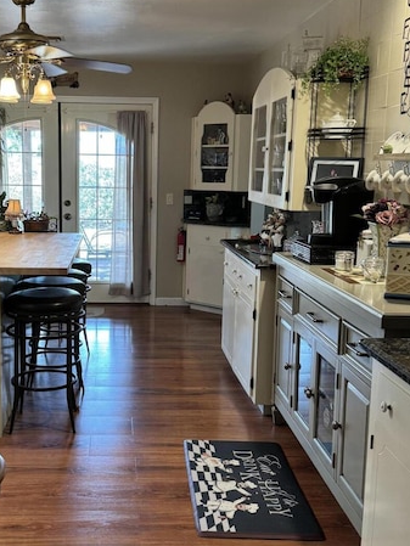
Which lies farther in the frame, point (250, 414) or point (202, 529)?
point (250, 414)

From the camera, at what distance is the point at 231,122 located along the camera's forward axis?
648cm

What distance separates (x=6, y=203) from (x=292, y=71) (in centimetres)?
262

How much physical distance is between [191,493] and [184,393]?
4.56ft

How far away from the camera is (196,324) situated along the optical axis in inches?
251

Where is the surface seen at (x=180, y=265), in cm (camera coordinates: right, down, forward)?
(-27, -7, 713)

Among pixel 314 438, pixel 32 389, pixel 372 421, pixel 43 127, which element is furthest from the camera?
pixel 43 127

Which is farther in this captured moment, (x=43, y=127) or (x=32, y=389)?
(x=43, y=127)

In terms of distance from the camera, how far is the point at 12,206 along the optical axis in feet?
17.4

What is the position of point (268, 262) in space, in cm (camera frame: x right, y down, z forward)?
(37, -6, 401)

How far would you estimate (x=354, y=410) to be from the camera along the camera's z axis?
8.51 feet

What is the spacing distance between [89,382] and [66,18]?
2624mm

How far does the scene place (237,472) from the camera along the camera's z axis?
327 cm

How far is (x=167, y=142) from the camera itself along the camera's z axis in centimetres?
695

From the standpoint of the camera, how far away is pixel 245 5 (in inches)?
172

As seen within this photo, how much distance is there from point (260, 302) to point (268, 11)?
1.99 metres

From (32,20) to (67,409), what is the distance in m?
2.83

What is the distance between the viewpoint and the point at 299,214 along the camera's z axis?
185 inches

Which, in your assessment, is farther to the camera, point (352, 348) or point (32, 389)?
point (32, 389)

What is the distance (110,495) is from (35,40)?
7.95 feet

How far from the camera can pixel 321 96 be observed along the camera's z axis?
12.7ft

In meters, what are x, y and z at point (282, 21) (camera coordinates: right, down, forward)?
(0.54, -1.79, 4.85)

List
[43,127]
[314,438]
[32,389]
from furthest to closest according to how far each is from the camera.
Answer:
[43,127]
[32,389]
[314,438]
